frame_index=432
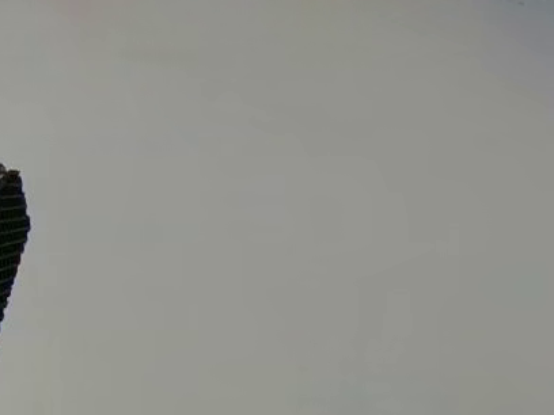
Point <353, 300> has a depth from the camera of 0.318 metres.
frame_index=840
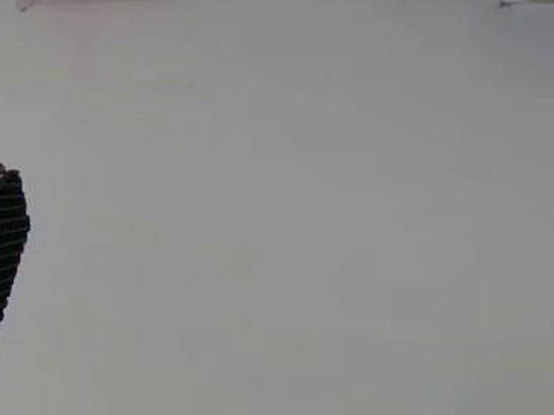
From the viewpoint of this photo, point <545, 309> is 0.319 metres away.
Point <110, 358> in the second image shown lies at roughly 0.311 metres from the camera.
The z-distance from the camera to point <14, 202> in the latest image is 0.123 metres.
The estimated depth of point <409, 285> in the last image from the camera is 0.334 metres.
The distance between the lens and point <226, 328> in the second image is 0.320 metres.
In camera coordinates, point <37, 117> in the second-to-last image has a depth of 0.421 metres.
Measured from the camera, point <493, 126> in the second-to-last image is 0.408 metres away.
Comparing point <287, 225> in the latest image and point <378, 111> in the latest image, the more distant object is point <378, 111> in the latest image.
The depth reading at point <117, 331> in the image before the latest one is 0.308 metres.
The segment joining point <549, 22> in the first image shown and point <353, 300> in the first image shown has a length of 0.252 metres.
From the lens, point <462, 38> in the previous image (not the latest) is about 0.477 metres away.
